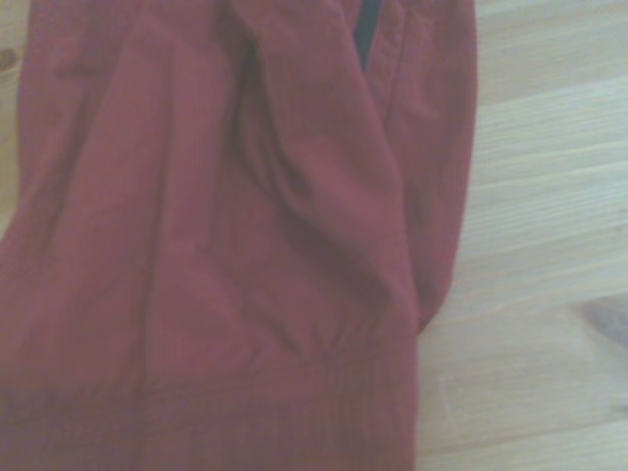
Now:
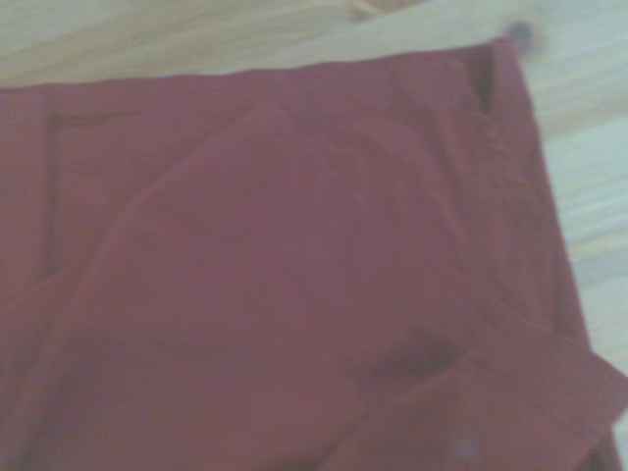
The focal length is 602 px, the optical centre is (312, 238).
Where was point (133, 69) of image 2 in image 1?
out of view
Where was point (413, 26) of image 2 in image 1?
out of view
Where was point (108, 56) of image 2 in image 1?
out of view
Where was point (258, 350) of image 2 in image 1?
out of view
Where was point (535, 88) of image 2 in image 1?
out of view
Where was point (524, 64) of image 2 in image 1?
out of view
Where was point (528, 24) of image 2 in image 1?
out of view
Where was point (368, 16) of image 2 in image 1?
out of view
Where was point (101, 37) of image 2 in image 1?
out of view
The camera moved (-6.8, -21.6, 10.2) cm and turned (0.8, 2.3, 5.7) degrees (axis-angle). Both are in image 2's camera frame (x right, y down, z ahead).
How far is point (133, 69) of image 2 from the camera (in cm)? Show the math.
In image 1: out of view, so can't triangulate
Depth by eye ≈ 27.3 cm
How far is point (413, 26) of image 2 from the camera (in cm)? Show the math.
In image 1: out of view, so can't triangulate
Depth by eye ≈ 26.0 cm
